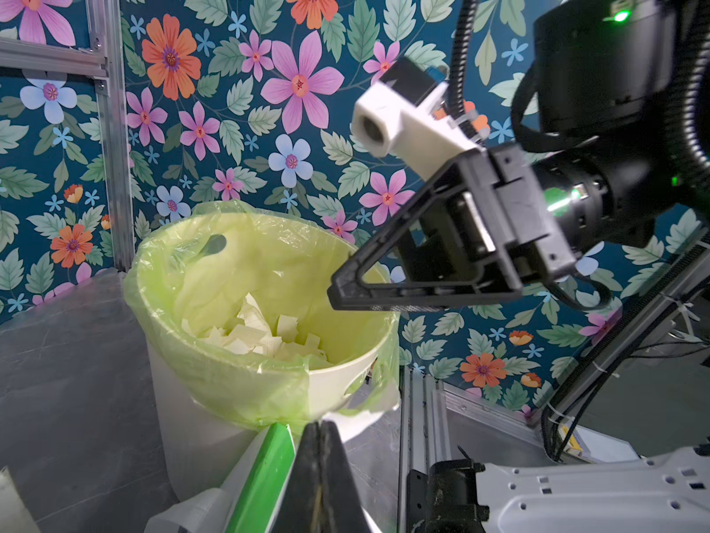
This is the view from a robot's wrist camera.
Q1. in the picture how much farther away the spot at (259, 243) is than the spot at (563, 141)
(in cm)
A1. By about 22.4 cm.

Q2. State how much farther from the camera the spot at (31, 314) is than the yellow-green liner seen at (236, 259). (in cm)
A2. It's 8.8 cm farther away.

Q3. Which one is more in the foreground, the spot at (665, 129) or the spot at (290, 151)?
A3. The nearer one is the spot at (665, 129).

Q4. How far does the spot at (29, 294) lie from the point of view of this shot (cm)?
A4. About 49.6 cm from the camera.

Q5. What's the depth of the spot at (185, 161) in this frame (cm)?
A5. It's about 57.0 cm away.

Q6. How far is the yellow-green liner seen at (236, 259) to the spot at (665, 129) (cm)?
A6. I get 40.2 cm.

